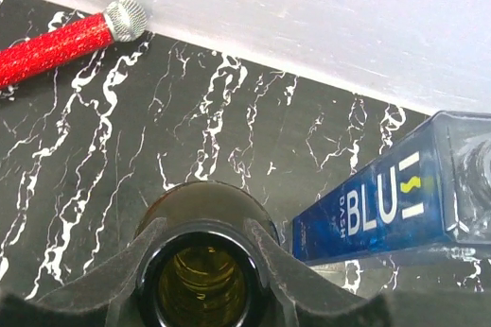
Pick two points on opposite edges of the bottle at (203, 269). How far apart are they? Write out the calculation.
Physical size ≈ 3.3 cm
Edges: (138, 269), (266, 269)
Size in the image = 266 - 138 = 128 px
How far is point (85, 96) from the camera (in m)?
0.463
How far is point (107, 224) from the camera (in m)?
0.421
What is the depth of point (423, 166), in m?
0.169
